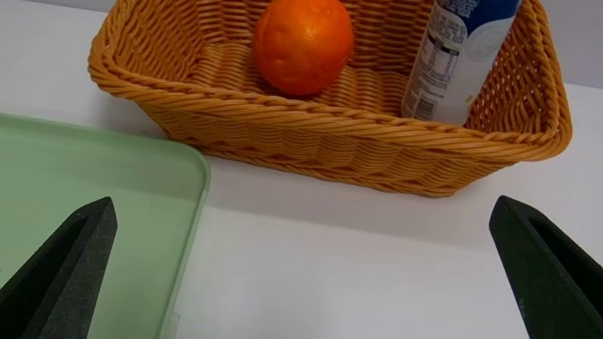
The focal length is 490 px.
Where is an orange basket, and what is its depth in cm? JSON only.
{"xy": [169, 62], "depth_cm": 38.1}
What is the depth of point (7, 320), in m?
0.084
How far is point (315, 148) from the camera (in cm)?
32.5
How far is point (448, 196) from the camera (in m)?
0.360
